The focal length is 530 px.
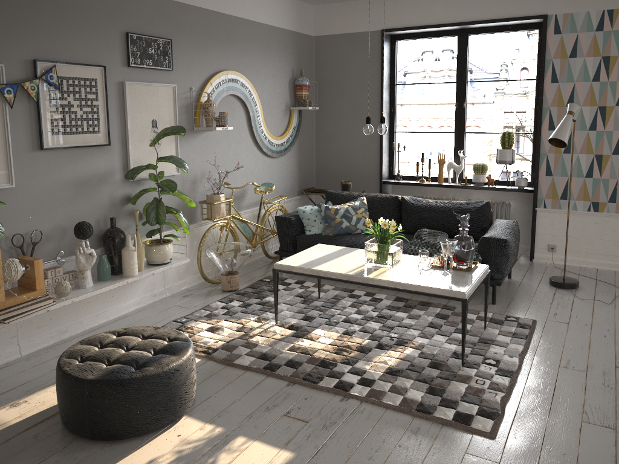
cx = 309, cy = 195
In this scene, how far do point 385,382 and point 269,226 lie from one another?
10.8 feet

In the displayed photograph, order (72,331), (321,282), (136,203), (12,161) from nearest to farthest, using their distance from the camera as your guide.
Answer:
(12,161), (72,331), (136,203), (321,282)

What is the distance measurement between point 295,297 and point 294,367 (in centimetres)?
131

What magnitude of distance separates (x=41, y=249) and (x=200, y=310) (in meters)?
1.32

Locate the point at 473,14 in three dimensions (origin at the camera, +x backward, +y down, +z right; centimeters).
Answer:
(-590, -200, 180)

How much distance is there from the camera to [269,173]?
6212 millimetres

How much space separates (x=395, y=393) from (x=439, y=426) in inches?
13.7

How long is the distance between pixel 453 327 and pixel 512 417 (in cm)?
120

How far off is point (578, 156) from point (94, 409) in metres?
5.08

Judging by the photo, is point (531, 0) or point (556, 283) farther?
point (531, 0)

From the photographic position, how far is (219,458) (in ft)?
8.34

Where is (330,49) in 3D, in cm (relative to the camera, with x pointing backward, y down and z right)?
(-680, -186, 27)

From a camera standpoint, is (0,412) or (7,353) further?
(7,353)

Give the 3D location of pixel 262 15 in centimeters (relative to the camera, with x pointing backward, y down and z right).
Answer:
(-587, -198, -52)

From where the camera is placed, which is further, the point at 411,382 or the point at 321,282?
the point at 321,282

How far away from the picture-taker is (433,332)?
3.95 metres

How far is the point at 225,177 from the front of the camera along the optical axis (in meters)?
5.49

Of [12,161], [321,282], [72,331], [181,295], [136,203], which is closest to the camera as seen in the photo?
[12,161]

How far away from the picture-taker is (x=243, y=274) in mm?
5493

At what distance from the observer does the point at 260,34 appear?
587cm

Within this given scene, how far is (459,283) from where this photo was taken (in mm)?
3537

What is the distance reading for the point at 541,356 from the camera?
3587 millimetres

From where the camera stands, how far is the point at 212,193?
533cm
